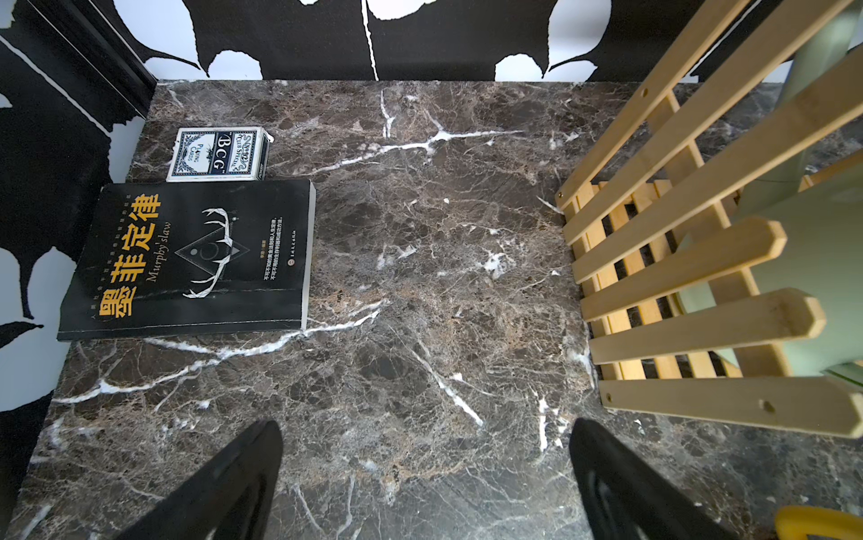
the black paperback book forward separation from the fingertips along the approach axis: 19.3 centimeters
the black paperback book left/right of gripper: left
